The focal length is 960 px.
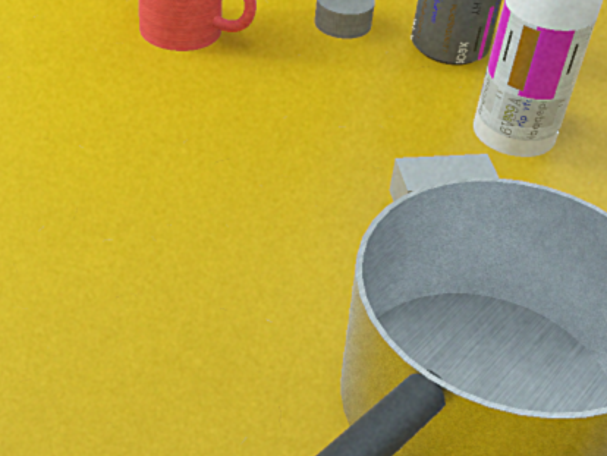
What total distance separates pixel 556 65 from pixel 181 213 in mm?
281

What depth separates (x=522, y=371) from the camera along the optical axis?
0.573 metres

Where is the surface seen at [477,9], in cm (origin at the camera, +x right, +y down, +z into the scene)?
(13.9, -17.5, 78.2)

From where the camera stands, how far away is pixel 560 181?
0.718 metres

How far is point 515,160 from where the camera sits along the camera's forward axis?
2.401 feet

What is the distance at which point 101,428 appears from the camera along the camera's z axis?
0.523 metres

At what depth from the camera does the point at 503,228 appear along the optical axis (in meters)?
0.580

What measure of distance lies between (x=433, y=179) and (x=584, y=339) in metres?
0.149

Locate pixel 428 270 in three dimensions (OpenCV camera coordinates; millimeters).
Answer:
(78, 26, 597)

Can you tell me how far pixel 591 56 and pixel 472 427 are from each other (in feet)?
1.635

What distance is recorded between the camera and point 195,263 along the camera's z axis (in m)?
0.623

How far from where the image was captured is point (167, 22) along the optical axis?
787 mm

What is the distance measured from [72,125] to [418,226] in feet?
0.967

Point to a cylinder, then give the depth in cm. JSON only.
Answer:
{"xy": [343, 10], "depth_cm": 82.7}

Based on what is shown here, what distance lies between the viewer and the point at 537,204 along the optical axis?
564 millimetres

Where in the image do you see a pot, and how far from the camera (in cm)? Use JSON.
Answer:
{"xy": [491, 332], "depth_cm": 59.5}
